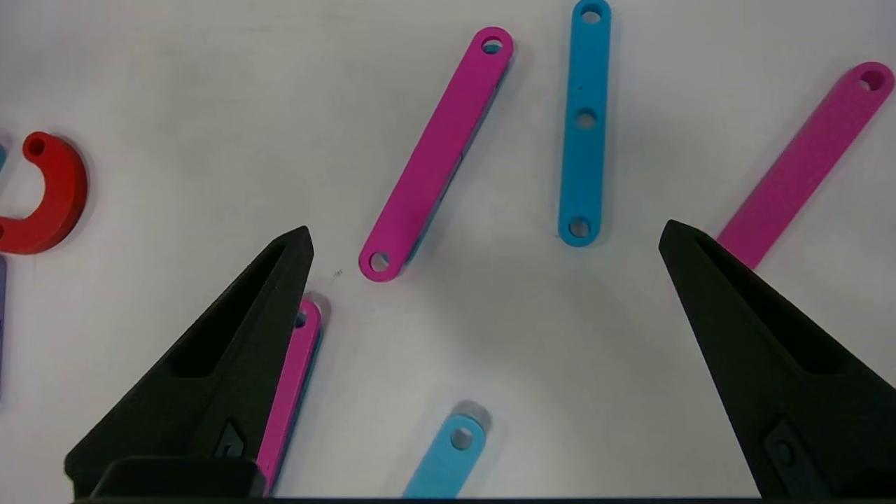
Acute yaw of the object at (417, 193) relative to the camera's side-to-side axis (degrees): 62
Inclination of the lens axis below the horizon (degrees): 80
